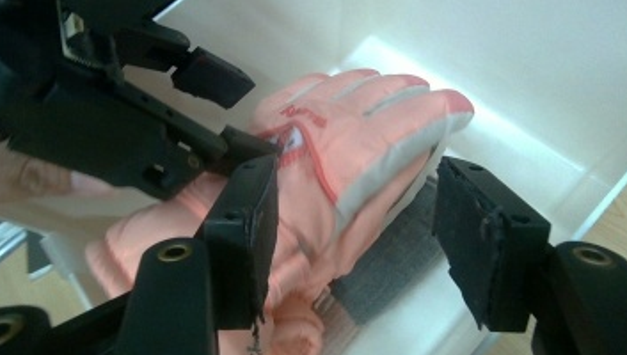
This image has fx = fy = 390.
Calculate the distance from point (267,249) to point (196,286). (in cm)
2.9 centimetres
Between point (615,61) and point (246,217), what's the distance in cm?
21.3 centimetres
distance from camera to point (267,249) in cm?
8.7 centimetres
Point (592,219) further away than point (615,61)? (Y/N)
N
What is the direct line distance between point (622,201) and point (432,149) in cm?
15.9 centimetres
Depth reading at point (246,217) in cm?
7.3 centimetres
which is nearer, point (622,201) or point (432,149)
point (432,149)
